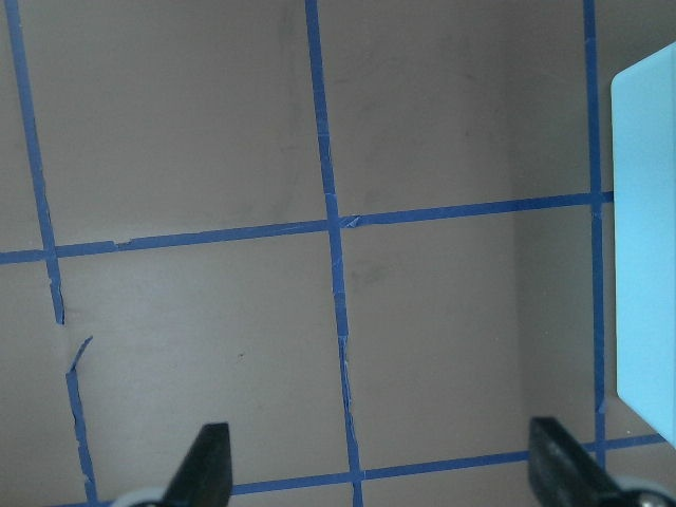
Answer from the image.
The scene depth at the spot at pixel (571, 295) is 45.3 cm.
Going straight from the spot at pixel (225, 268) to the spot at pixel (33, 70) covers 22.7 cm.
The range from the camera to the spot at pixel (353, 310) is 44.4 cm.
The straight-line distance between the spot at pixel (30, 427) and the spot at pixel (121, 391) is 9.1 cm.
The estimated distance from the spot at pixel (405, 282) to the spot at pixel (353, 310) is 5.3 cm.
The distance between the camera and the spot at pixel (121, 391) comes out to 44.3 cm.
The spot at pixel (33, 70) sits 40.1 cm from the camera.
